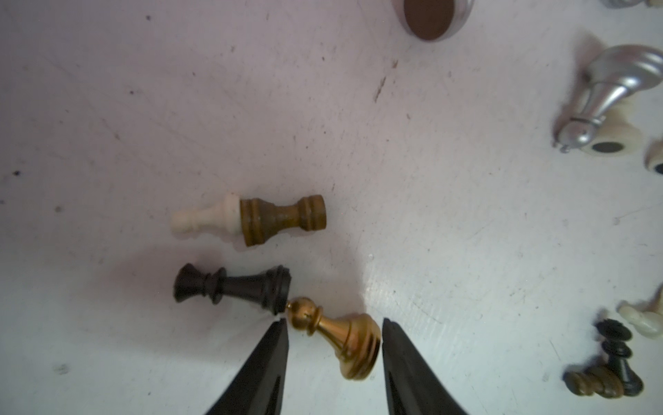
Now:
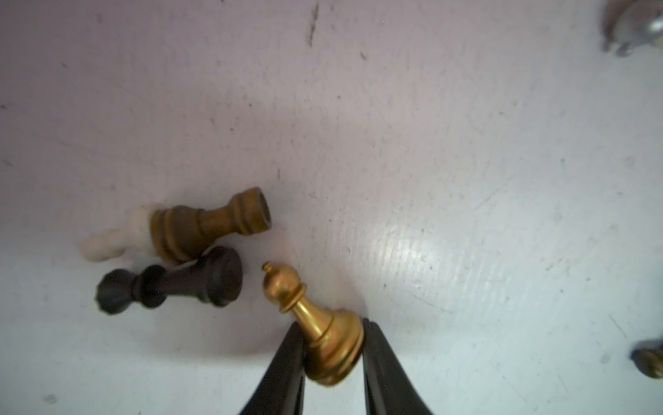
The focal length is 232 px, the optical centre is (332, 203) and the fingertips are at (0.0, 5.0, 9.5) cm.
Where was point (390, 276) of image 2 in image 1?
[399, 284]
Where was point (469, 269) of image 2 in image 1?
[457, 287]
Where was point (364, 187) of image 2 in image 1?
[392, 209]
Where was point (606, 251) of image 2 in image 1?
[549, 286]
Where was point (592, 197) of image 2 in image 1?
[542, 244]
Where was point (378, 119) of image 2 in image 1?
[411, 161]
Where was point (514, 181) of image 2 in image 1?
[494, 223]
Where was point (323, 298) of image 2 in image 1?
[345, 296]
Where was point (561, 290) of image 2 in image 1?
[519, 314]
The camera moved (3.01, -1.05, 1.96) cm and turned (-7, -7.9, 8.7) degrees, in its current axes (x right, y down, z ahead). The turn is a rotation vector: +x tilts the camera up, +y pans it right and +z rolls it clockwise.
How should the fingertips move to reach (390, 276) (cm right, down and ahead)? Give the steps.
In image 1: (399, 284)
Lens distortion: small
Without the rotation = (399, 284) rotated by (7, 7.9, -8.7) degrees = (442, 243)
Disparity in x = 442 - 390 = 52 px
Pixels from centre = 442 - 332 = 110 px
Depth = (focal length × move right - pixels from centre × move ahead) / disparity = (232 × 3.01 - 110 × 1.96) / 52 = (698.32 - 215.6) / 52 = 482.72 / 52 = 9.3 cm
Right of the camera ≈ 2.3 cm
Down from the camera ≈ 2.7 cm
Offset = (right, down, depth) - fingertips = (2.3, 2.7, 9.3) - (0.0, 5.0, 9.5) = (2.3, -2.3, -0.2) cm
Between the fingers? no
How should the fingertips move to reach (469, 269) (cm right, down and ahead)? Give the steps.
In image 1: (457, 287)
Lens distortion: small
Without the rotation = (457, 287) rotated by (7, 7.9, -8.7) degrees = (507, 239)
Disparity in x = 507 - 469 = 38 px
Pixels from centre = 507 - 332 = 175 px
Depth = (focal length × move right - pixels from centre × move ahead) / disparity = (232 × 3.01 - 175 × 1.96) / 38 = (698.32 - 343) / 38 = 355.32 / 38 = 9.4 cm
Right of the camera ≈ 5.5 cm
Down from the camera ≈ 2.5 cm
Offset = (right, down, depth) - fingertips = (5.5, 2.5, 9.4) - (0.0, 5.0, 9.5) = (5.5, -2.5, -0.1) cm
Between the fingers? no
